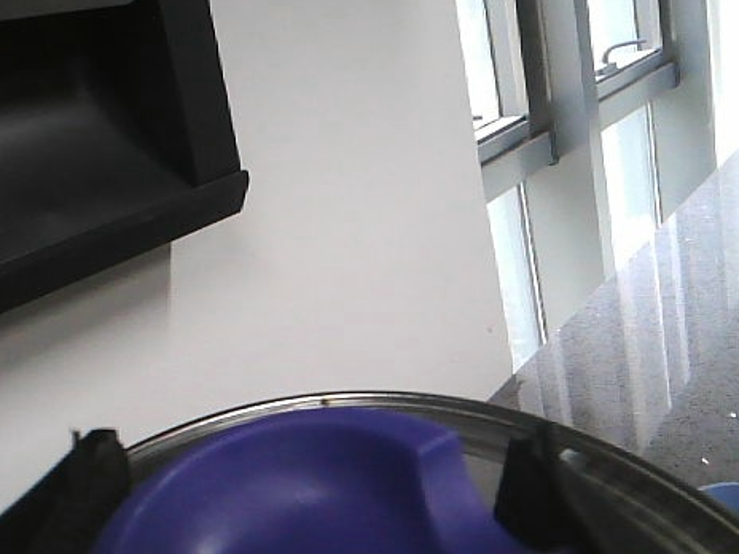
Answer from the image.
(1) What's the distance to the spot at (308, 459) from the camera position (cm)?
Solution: Approx. 10.8 centimeters.
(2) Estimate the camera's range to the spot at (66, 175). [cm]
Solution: Approx. 36.9 centimeters.
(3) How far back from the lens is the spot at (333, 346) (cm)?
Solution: Approx. 59.9 centimeters.
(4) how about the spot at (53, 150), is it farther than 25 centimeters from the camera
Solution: Yep.
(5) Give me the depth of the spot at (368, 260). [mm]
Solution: Approx. 629 millimeters.
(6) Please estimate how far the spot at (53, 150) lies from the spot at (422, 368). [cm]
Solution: Approx. 41.1 centimeters.
